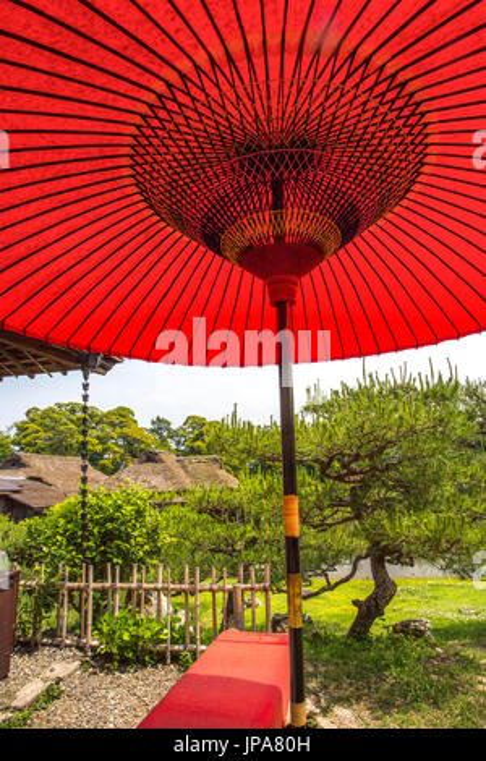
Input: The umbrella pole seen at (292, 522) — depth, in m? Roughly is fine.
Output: 2.0 m
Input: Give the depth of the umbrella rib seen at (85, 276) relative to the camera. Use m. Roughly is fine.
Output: 2.2 m
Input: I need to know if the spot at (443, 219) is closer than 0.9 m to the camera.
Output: no
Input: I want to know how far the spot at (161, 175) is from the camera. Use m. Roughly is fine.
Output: 1.9 m
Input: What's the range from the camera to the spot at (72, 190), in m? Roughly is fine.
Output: 2.0 m
